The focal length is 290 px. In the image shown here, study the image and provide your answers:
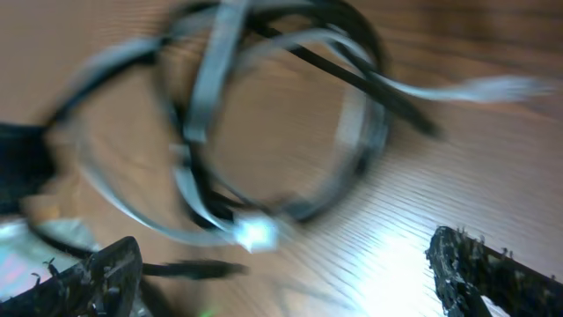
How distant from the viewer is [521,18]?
170 millimetres

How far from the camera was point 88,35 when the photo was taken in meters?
0.668

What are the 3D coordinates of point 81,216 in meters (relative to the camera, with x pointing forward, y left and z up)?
(0.749, 0.523, -0.156)

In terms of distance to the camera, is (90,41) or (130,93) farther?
(90,41)

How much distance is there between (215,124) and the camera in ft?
1.197

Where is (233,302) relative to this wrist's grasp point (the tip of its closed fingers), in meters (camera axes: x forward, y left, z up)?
(0.259, 0.056, -0.146)

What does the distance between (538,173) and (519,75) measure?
60 mm

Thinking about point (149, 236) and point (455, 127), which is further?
point (149, 236)

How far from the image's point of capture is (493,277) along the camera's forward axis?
67 mm

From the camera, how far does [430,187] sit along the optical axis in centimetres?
20.5

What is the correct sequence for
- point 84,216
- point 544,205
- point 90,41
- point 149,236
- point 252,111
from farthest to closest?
point 84,216, point 90,41, point 149,236, point 252,111, point 544,205

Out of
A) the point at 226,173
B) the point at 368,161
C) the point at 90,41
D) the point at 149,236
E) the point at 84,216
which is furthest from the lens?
the point at 84,216

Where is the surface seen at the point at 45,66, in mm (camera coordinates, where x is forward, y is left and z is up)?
(651, 539, 209)

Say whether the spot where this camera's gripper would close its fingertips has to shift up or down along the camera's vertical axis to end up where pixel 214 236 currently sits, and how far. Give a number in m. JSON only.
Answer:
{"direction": "down", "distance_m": 0.069}

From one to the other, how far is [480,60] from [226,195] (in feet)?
0.934

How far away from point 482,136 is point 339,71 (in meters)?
0.120

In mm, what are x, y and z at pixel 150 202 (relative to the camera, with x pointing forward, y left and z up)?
(488, 219, -78)

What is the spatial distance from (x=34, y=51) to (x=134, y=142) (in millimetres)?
363

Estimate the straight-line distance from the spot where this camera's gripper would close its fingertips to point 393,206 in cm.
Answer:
15.7

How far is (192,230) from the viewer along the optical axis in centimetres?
40.9

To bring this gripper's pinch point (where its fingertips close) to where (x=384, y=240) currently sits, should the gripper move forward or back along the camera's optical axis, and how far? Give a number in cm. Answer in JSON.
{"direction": "forward", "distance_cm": 13.4}

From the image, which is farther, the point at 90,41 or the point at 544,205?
the point at 90,41

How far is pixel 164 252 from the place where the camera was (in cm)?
46.4

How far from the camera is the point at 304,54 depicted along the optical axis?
273 mm

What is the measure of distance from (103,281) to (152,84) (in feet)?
1.496

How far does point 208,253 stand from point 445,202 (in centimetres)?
29.7

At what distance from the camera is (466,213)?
192mm
